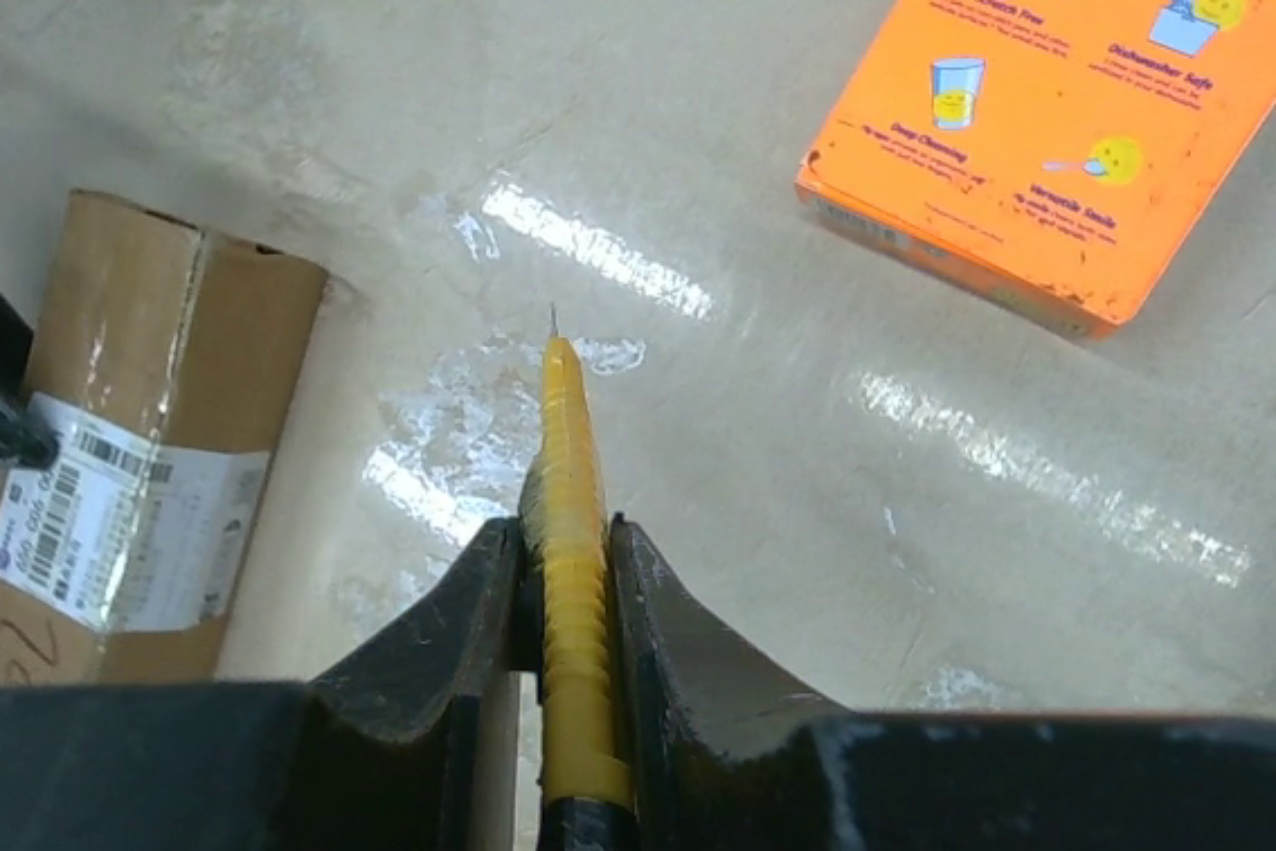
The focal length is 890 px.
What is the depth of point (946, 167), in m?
0.26
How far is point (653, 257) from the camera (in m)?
0.33
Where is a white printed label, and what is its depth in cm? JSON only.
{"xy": [129, 536], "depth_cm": 32.4}
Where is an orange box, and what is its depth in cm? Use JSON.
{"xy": [1063, 82], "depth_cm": 24.8}
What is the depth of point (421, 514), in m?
0.36
